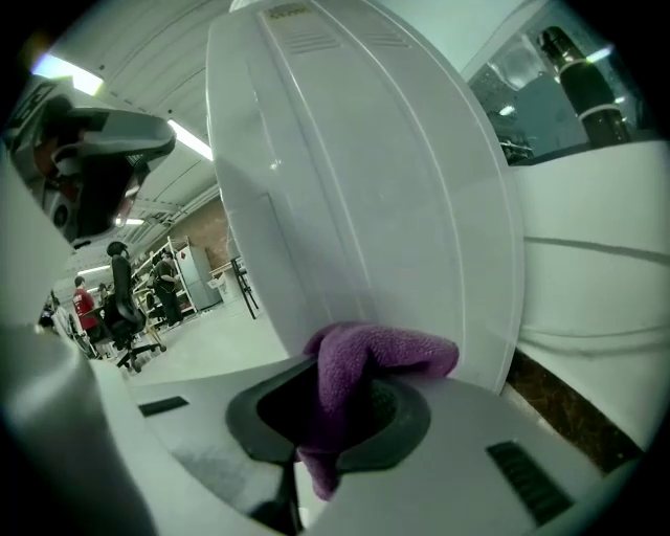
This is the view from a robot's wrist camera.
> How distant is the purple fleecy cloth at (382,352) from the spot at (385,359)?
0.5 cm
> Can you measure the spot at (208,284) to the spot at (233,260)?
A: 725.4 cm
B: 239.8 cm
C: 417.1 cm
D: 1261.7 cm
B
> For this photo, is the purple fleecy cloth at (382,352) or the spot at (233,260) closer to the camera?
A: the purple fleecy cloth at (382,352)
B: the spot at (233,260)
A
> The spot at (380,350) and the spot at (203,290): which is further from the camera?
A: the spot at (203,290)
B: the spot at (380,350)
A
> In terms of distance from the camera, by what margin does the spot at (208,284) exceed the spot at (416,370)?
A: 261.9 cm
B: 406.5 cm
A
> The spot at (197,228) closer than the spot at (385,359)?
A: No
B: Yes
A
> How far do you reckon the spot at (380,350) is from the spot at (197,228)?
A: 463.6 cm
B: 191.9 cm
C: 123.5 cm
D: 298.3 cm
A
